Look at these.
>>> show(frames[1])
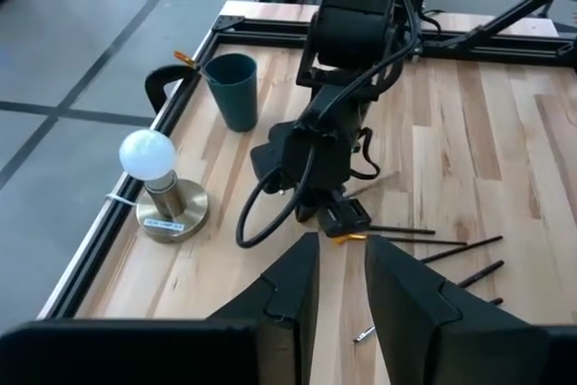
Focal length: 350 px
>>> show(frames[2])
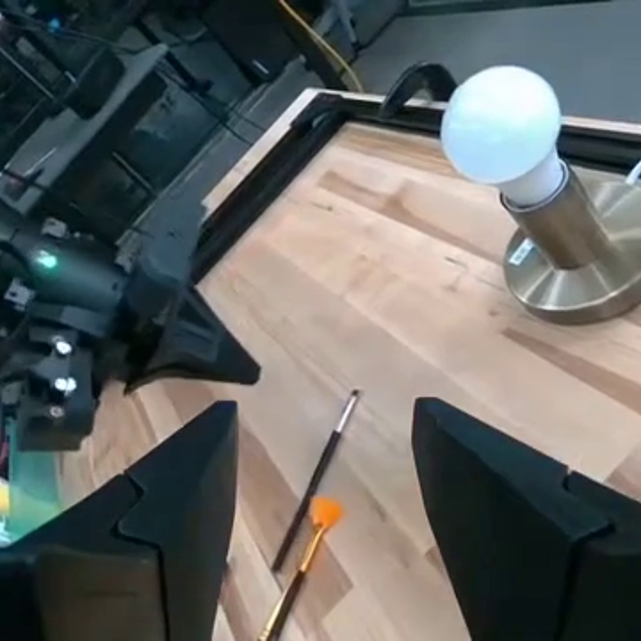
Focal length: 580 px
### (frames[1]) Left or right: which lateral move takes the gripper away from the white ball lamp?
right

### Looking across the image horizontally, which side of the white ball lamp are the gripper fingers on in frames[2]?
left

